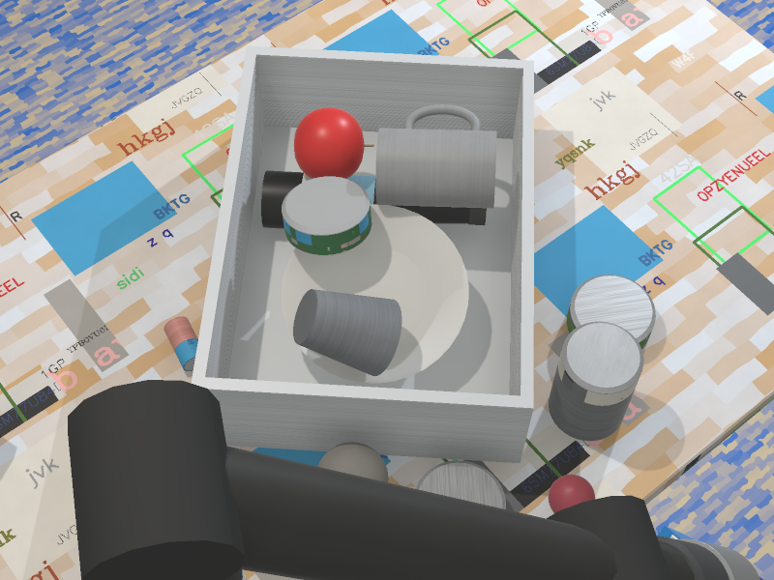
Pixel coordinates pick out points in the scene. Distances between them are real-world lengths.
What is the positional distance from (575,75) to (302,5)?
140.7cm

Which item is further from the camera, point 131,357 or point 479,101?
point 479,101

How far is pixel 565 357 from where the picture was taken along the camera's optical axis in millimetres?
1100

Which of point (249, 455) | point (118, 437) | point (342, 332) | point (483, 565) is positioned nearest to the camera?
point (118, 437)

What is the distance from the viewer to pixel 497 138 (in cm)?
136.3

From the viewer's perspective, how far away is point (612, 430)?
1167 mm

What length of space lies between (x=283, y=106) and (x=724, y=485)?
1178 millimetres

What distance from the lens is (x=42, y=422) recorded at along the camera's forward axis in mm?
1183

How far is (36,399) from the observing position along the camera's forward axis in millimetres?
1196

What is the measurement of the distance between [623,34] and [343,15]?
33.3 cm

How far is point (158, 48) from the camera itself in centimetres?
263.8

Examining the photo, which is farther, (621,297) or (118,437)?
(621,297)

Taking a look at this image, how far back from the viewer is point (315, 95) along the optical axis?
1.320 meters

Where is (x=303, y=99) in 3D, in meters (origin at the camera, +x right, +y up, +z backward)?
(-0.091, 0.207, -1.327)

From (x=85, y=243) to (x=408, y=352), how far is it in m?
0.375

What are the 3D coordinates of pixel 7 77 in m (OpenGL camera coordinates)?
(-0.806, 0.451, -2.594)

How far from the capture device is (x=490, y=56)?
1430mm
